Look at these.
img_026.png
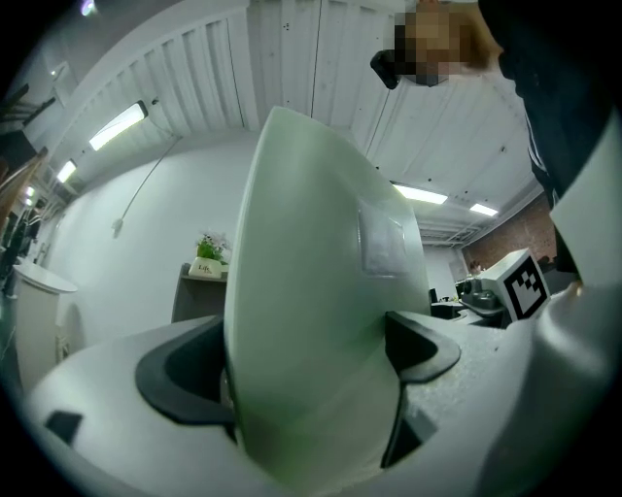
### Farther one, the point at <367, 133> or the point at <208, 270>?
The more distant is the point at <367, 133>.

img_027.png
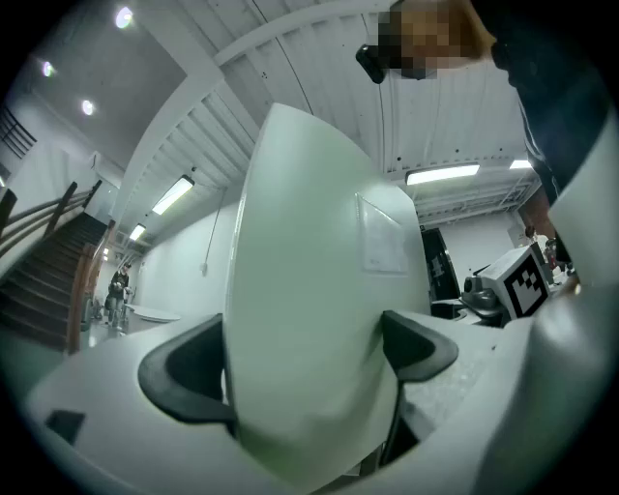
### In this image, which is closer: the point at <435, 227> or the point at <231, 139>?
The point at <231, 139>.

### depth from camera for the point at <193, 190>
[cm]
I'd estimate 199.0 cm.

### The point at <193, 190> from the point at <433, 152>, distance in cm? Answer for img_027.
Around 402.2 cm, point to point.

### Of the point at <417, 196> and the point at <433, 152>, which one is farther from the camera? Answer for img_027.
I think the point at <417, 196>.

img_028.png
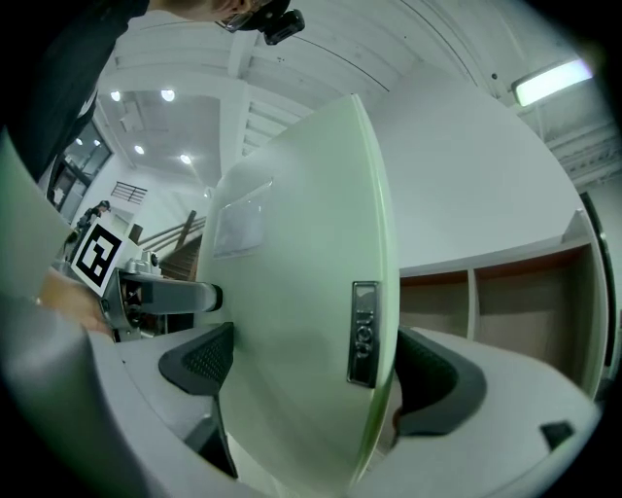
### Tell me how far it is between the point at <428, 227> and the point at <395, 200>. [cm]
Estimated: 22.6 cm.

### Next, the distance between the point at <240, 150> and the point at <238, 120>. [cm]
Estimated: 54.1 cm.

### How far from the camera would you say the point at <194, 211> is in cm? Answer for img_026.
Roughly 75.9 cm from the viewpoint.

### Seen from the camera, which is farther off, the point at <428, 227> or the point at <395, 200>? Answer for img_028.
The point at <395, 200>, it's more distant.

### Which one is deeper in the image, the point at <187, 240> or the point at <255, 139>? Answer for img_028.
The point at <187, 240> is further.

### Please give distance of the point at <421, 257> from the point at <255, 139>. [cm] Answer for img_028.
Estimated: 232.6 cm.

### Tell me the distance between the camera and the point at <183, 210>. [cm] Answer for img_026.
Estimated at 76.0 cm.

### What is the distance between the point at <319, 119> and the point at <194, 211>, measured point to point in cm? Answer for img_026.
My estimate is 160.1 cm.

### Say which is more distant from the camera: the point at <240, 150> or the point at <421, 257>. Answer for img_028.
The point at <240, 150> lies farther out.

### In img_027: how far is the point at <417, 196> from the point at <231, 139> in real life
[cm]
About 379.8 cm.

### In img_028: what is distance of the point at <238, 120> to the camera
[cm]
About 132.2 cm from the camera.

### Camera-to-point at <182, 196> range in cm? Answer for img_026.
It's 81.0 cm away.

